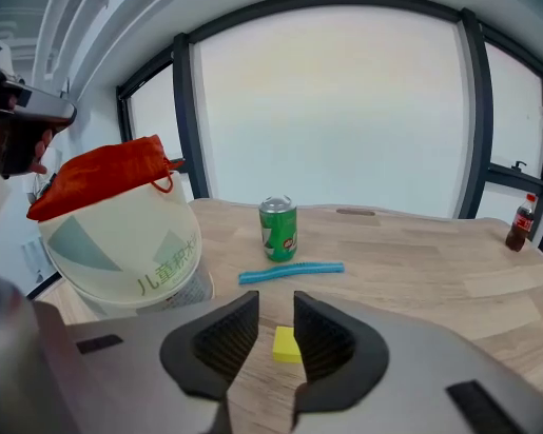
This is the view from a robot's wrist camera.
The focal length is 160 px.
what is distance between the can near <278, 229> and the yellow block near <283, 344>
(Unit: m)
Around 0.164 m, point to point.
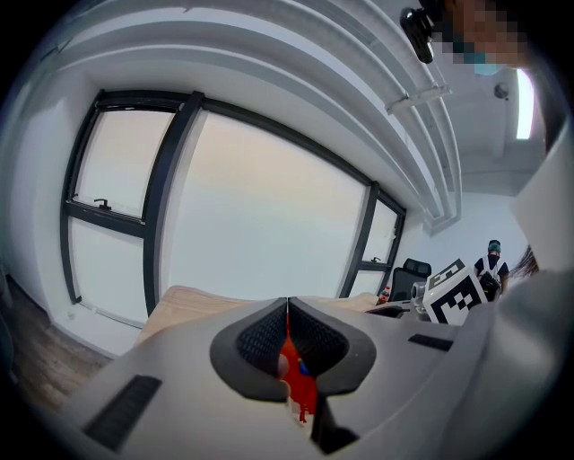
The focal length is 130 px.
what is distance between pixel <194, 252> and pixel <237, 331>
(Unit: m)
Around 0.910 m, point to point.
